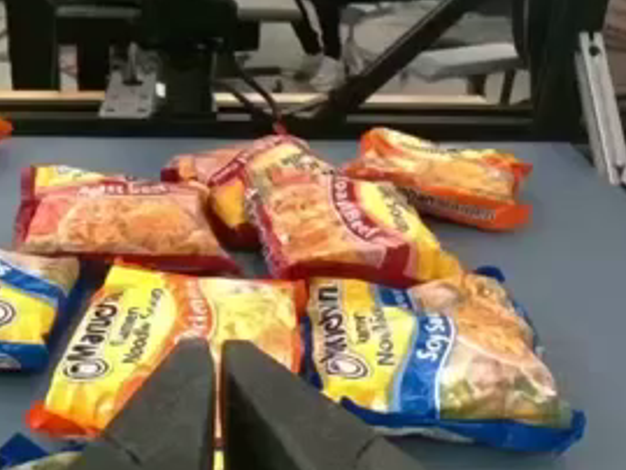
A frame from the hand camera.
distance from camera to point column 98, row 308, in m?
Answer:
0.371
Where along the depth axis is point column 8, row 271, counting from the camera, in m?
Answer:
0.379
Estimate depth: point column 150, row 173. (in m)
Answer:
0.630
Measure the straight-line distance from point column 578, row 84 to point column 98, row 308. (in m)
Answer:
0.558
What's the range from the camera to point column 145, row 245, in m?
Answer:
0.442
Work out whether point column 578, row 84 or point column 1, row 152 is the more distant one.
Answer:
point column 578, row 84
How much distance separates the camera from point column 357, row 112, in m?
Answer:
0.775
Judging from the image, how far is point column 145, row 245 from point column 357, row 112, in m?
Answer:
0.383
